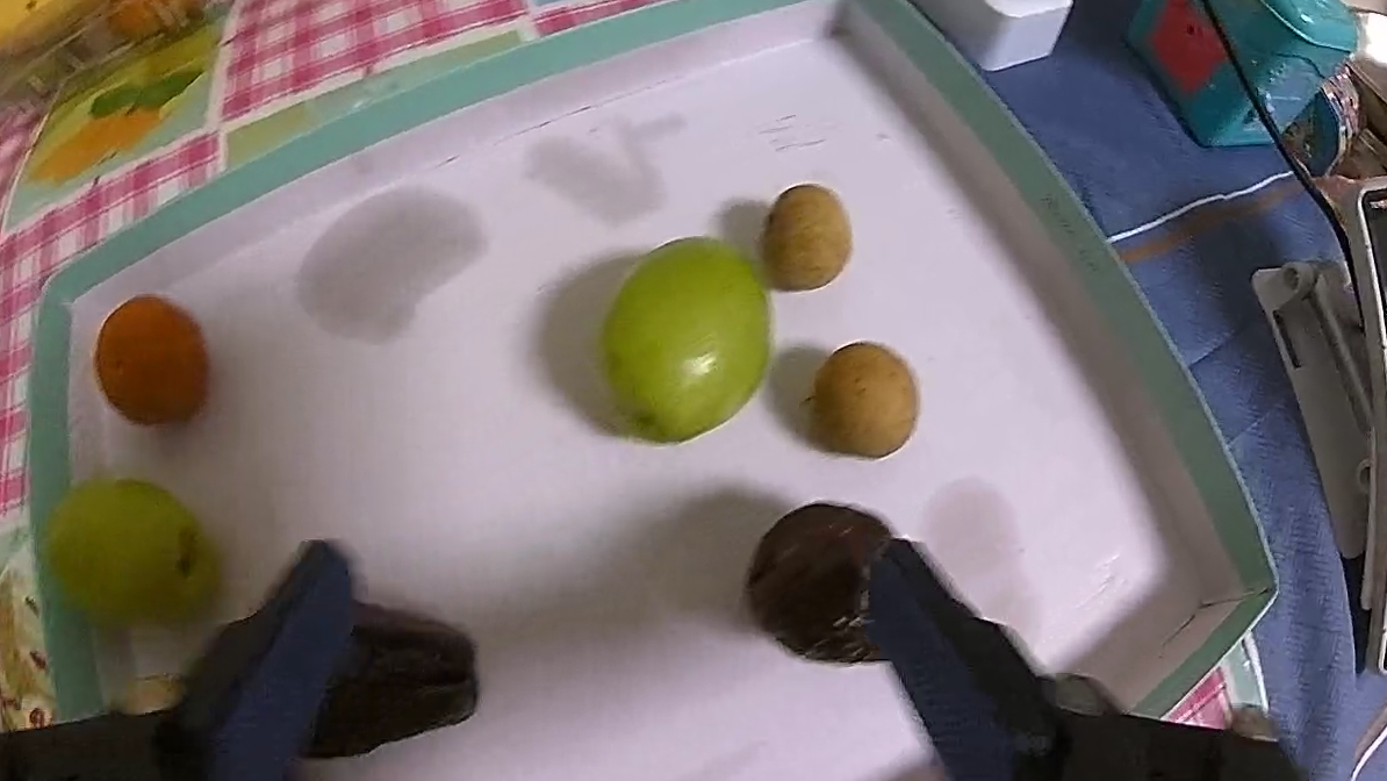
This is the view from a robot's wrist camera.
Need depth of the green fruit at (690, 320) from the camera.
5.9 inches.
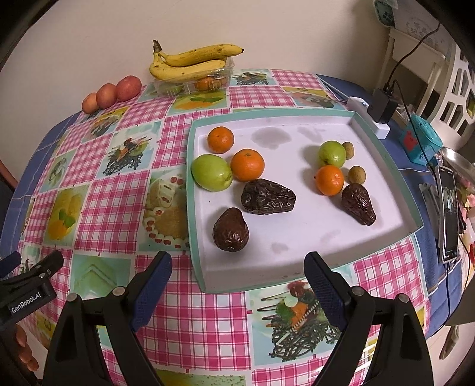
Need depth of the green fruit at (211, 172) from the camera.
7.6 inches.
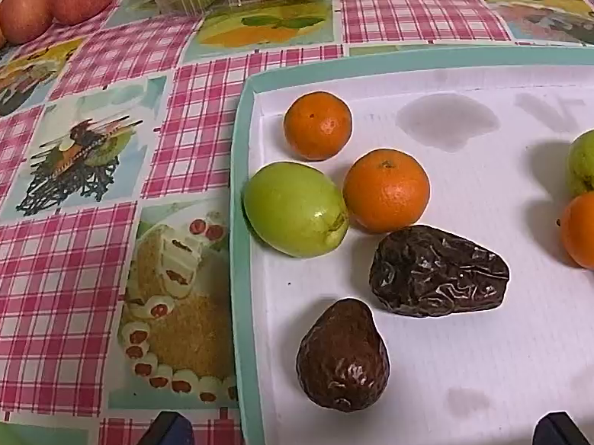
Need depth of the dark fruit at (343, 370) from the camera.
6.4 inches.
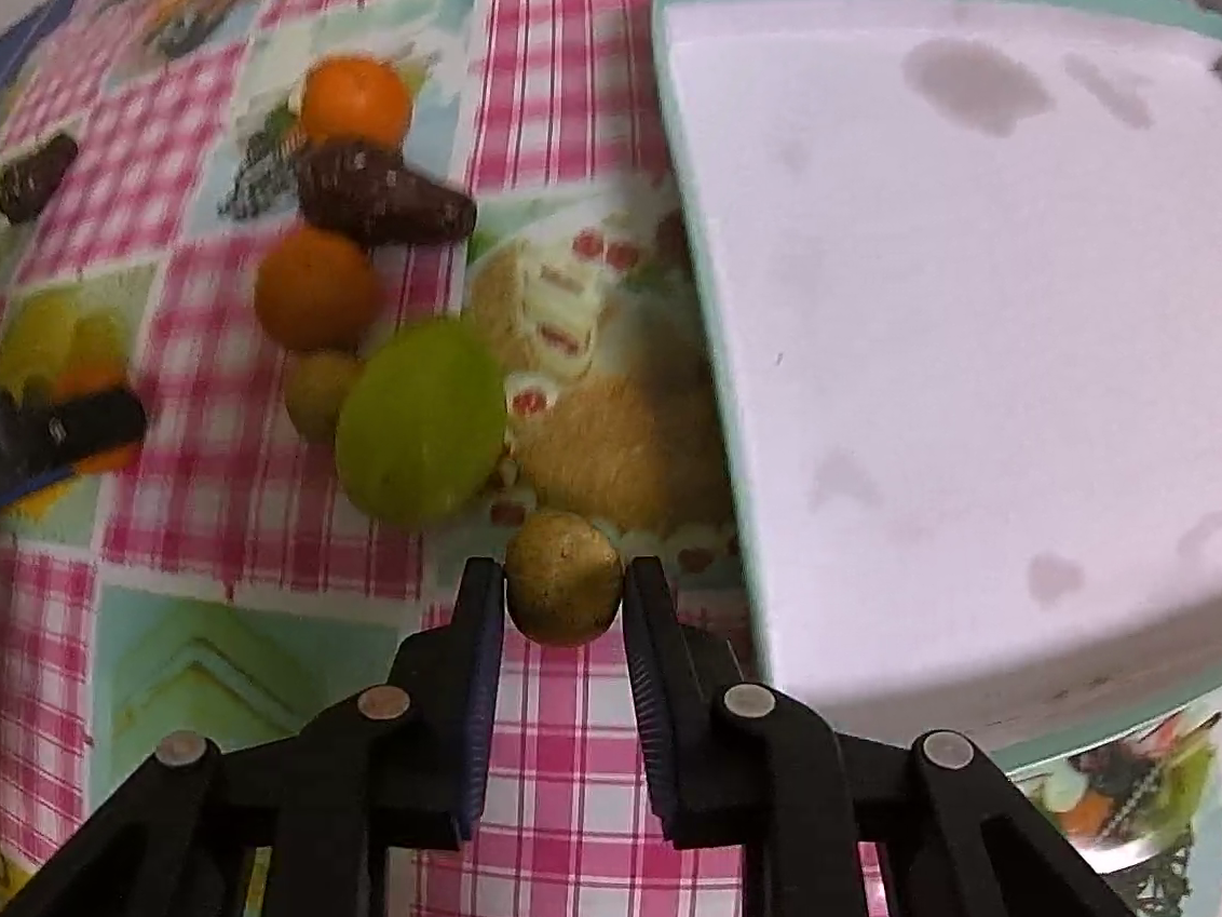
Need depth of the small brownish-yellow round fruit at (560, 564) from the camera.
4.5 inches.
